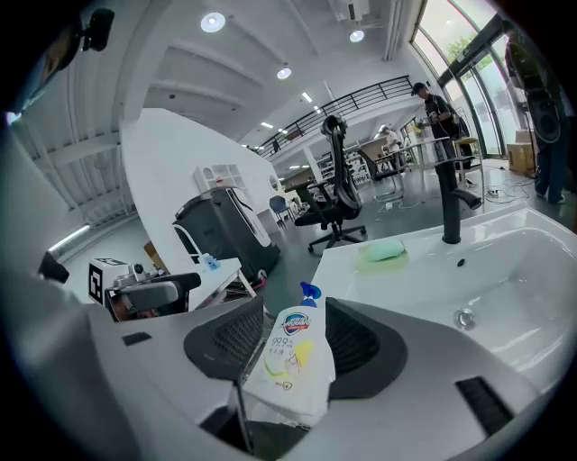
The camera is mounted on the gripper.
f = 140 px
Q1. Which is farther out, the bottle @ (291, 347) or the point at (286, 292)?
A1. point at (286, 292)

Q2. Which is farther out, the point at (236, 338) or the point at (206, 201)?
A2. point at (206, 201)

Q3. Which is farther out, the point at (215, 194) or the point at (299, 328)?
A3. point at (215, 194)

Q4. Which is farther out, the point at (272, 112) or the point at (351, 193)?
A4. point at (272, 112)

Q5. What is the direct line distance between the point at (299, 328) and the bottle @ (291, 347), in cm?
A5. 3.0

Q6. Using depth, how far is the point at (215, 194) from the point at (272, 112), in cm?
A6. 594.3

